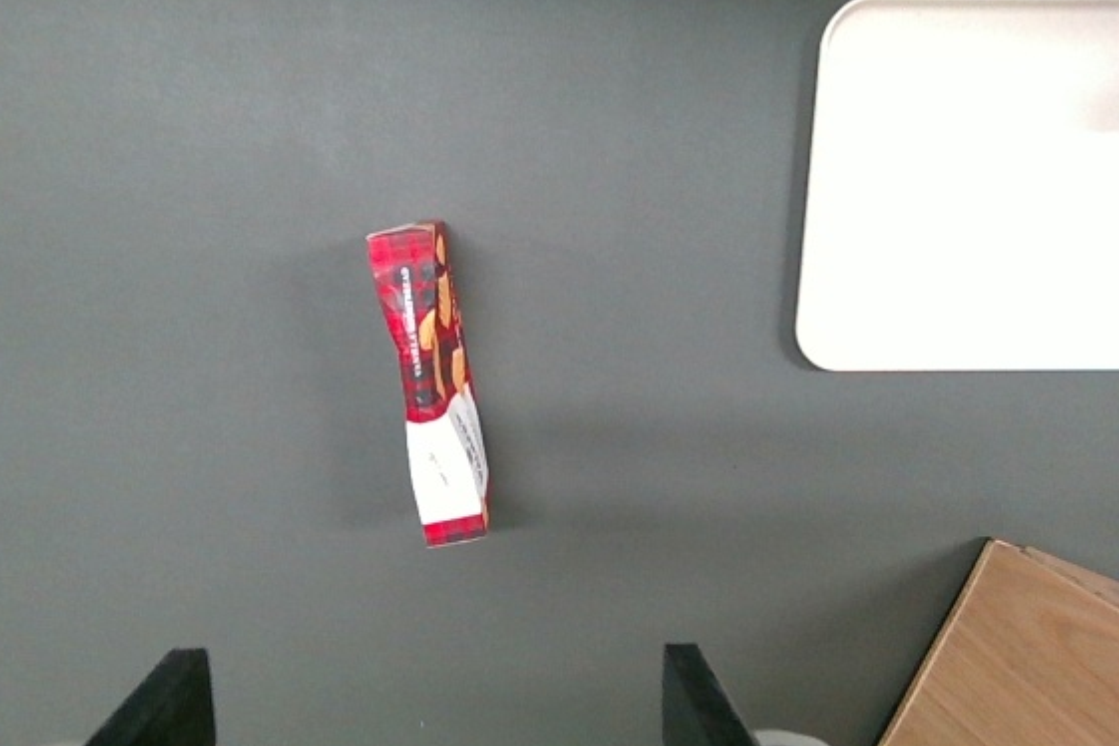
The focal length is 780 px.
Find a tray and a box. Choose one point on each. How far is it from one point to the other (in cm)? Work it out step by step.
Tray: at (960, 174), depth ≈ 55.8 cm
Box: at (433, 383), depth ≈ 49.1 cm
Gap in the image plane ≈ 40.7 cm
Depth gap = 55.8 - 49.1 = 6.7 cm
Total distance = √(gap in the image plane² + depth gap²) = √(40.7² + 6.7²) = 41.2 cm
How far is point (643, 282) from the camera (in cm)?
57.1
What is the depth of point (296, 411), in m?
0.59
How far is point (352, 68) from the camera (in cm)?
53.3
